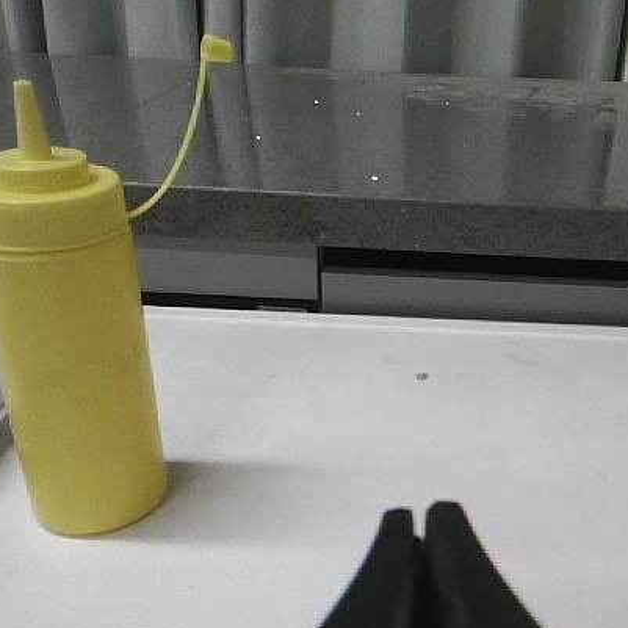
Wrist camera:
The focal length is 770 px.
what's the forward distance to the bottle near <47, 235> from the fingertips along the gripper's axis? About 7.6 inches.
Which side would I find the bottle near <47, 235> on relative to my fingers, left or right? Left, I think.
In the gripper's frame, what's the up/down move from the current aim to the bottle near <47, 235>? Target offset 0.4 inches up.
